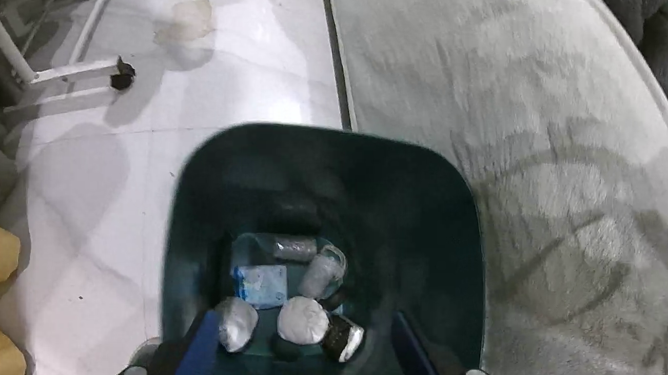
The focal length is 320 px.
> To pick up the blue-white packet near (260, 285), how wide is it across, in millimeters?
My estimate is 73 millimeters.
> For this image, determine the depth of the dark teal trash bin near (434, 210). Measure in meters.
About 0.268 meters from the camera.
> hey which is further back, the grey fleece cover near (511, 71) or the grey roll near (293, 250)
The grey roll is more distant.
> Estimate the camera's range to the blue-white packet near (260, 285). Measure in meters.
Looks like 0.442 meters.
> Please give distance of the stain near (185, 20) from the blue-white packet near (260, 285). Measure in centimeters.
I'd say 56.6 centimeters.
